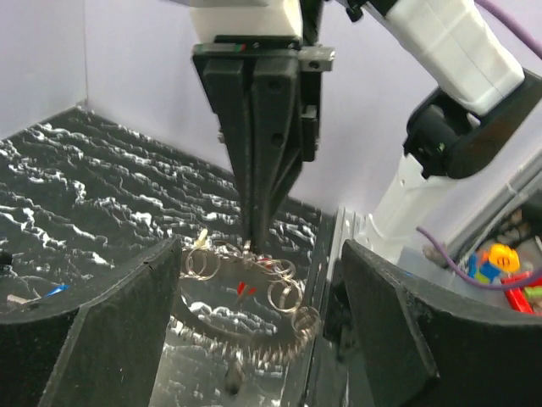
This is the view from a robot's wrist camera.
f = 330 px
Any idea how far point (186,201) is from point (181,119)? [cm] roughly 24.5 centimetres
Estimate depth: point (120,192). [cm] roughly 68.5 centimetres
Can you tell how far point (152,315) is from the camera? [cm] roughly 11.2 centimetres
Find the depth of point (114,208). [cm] roughly 65.0 centimetres
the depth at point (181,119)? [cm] roughly 84.4 centimetres
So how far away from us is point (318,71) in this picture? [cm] roughly 19.9 centimetres
